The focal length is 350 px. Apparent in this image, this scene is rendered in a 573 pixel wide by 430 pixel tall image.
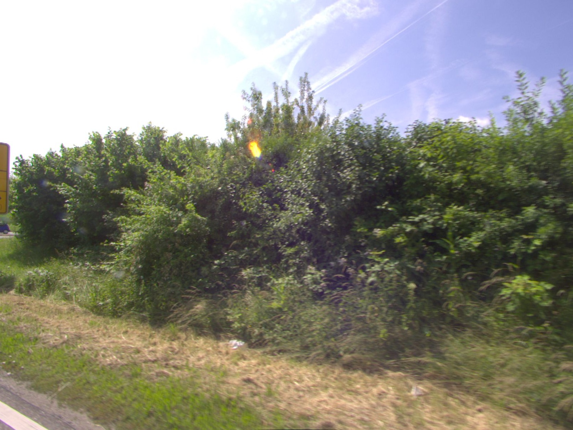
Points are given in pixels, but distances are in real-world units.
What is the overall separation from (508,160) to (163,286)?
6.68 m

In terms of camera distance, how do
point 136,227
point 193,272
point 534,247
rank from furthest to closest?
point 136,227 > point 193,272 > point 534,247

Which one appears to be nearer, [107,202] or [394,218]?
[394,218]

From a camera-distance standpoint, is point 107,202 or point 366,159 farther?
point 107,202

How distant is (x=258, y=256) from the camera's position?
7.58 meters

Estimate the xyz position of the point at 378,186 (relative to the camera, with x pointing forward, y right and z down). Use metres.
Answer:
(6.58, 1.73, -0.52)

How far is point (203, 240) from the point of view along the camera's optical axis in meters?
7.81

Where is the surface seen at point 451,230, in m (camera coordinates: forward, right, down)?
(5.29, 2.52, 0.24)

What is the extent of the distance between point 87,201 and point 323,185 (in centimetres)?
884

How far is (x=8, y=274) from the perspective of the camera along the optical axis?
12012mm

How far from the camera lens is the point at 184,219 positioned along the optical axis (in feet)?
25.2

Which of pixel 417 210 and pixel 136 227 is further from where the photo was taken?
pixel 136 227

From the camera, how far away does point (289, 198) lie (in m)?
6.97

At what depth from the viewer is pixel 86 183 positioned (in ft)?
43.3

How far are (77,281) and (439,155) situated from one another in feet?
31.2

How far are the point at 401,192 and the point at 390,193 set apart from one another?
0.82m

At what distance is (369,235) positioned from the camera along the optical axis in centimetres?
566

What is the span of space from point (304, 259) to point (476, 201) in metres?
3.08

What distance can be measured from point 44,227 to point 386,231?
48.8 feet

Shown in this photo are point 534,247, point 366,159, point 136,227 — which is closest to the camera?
point 534,247

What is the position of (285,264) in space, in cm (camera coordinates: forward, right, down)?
(703, -1, 97)

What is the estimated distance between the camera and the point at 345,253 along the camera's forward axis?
6072 millimetres

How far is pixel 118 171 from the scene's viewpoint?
36.7 feet
